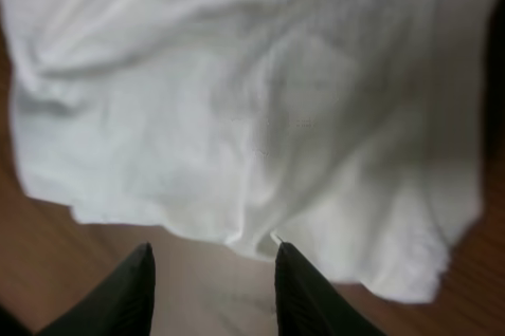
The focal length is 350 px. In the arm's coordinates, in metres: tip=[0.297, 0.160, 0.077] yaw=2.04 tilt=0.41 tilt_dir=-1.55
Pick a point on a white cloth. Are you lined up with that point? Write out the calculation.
White cloth: at (246, 104)
Going straight down, the gripper lands at: (281, 171)
Error right in the image ≈ -0.019 m
Error up in the image ≈ 0.033 m
Image right, in the arm's axes = (cos(yaw), sin(yaw)) = (cos(2.04), sin(2.04)) = (-0.452, 0.892)
Image up, in the arm's axes = (-sin(yaw), cos(yaw)) = (-0.892, -0.452)
Move = error right × image right + error up × image up = -0.019 × (-0.452, 0.892) + 0.033 × (-0.892, -0.452) = (-0.021, -0.032) m
New position = tip + move = (0.297, 0.160) + (-0.021, -0.032) = (0.276, 0.128) m
Distance to move = √((-0.021)² + (-0.032)²) = 0.038 m
Lined up (within 0.02 m)? 0.038 ≥ 0.02, so no
